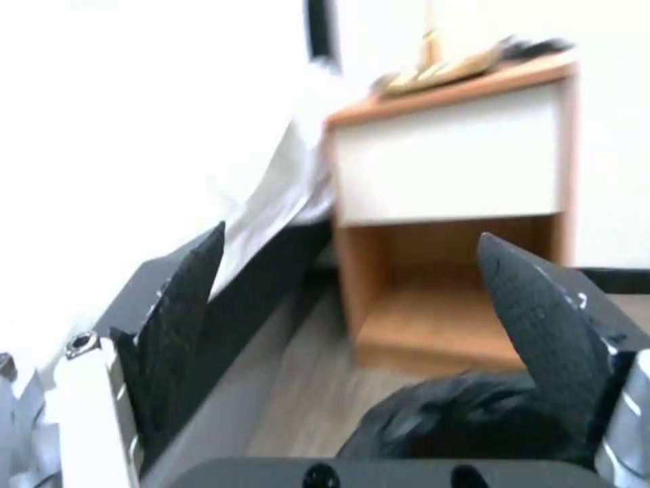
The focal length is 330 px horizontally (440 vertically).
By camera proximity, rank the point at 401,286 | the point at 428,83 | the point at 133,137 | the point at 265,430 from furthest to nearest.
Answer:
the point at 401,286, the point at 265,430, the point at 428,83, the point at 133,137

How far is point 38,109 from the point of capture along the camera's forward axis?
0.871ft

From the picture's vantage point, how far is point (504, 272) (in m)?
0.116

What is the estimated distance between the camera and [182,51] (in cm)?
34.2

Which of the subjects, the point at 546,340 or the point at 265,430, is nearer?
the point at 546,340

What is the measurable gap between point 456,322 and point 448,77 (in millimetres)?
374

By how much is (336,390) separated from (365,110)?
436 mm

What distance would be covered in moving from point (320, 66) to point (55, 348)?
2.327 feet

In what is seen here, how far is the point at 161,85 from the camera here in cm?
34.3

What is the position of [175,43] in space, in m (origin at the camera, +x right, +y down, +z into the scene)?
(-0.155, -0.157, 0.340)

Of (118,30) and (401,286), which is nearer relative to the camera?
(118,30)

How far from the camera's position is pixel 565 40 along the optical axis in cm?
68.3

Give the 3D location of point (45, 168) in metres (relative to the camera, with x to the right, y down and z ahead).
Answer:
(-0.224, -0.046, 0.262)

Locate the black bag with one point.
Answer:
(461,421)

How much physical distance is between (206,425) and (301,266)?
307 millimetres

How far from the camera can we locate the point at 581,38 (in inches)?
26.38

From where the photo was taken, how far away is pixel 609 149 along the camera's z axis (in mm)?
709

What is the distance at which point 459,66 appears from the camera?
0.537 meters
